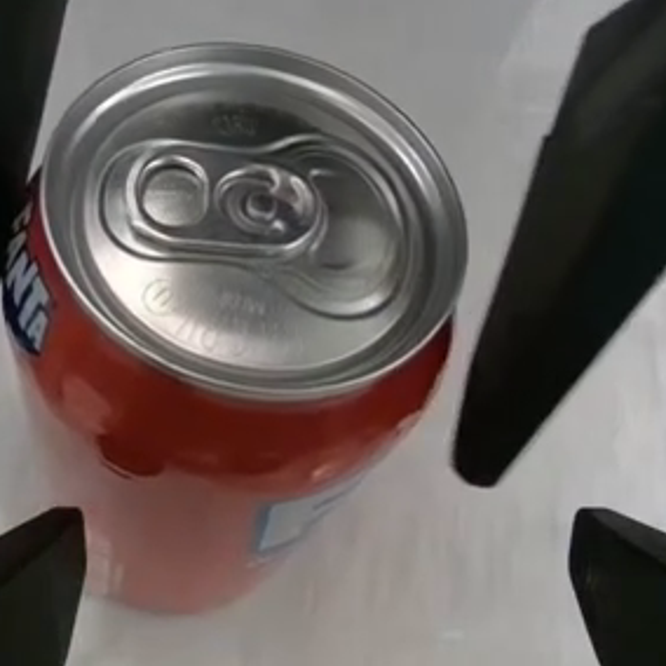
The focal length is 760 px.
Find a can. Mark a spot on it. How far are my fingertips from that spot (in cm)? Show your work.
Where the fingertips would meet: pixel (323, 539), depth ≈ 11.0 cm
Can: pixel (233, 277), depth ≈ 8.7 cm
Forward = object depth - fingertip depth = 8.7 - 11.0 = -2.3 cm
Right of the fingertips ≈ -1.2 cm
Down from the fingertips ≈ -3.4 cm
Straight-line distance = sqrt(forward^2 + right^2 + down^2) = sqrt((-2.3)^2 + (-1.2)^2 + (-3.4)^2) = 4.3 cm
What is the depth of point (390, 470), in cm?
22.1
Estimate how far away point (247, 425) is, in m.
0.08
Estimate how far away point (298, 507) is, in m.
0.10
